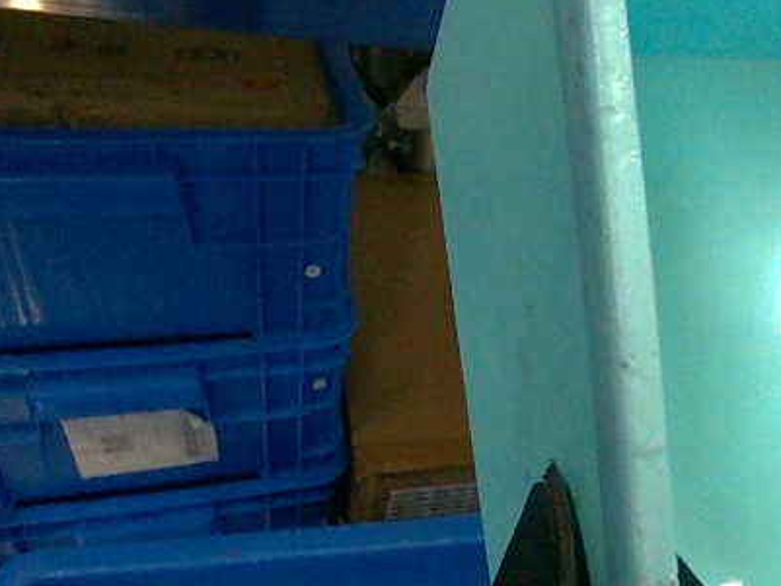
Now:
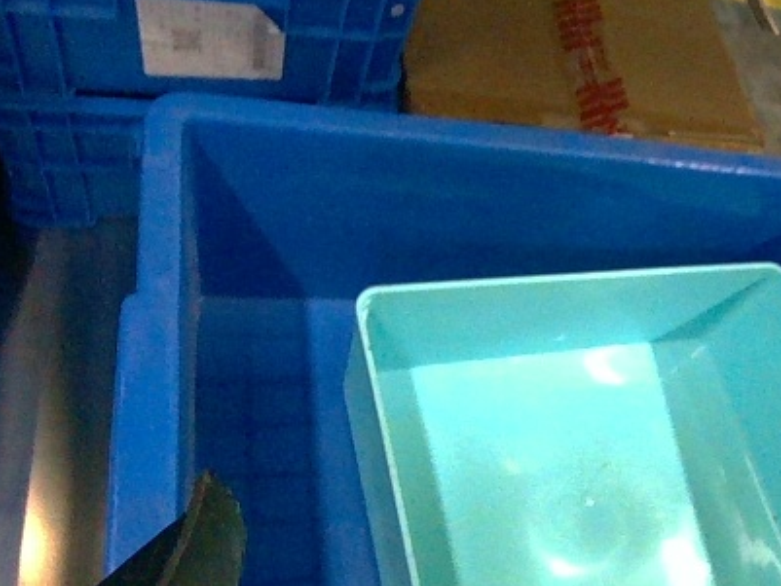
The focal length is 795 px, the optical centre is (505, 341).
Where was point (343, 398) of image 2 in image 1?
out of view
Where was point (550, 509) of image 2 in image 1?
out of view
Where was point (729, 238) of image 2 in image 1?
hidden
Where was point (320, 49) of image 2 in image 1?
[249, 430]
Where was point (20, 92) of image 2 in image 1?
out of view
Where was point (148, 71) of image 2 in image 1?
[85, 474]
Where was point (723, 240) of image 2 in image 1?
out of view
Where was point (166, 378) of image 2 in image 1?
out of view
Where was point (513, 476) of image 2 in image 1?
out of view
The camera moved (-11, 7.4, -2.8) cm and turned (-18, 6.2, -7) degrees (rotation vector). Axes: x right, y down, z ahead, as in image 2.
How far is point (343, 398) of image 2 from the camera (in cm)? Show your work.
In image 1: out of view, so can't triangulate
Depth: about 51.8 cm
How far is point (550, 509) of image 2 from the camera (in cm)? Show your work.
In image 1: out of view, so can't triangulate
Depth: about 53.0 cm
